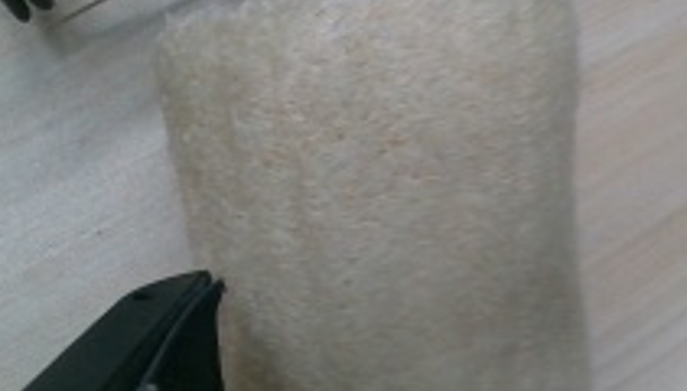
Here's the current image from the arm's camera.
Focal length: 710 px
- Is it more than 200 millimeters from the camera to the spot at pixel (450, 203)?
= no
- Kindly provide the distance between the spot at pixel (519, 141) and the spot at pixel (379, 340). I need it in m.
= 0.032
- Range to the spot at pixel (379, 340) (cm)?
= 9.3
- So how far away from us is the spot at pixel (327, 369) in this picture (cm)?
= 9.5
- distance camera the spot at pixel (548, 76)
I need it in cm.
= 9.2
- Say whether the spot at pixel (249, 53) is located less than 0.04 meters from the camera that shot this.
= no
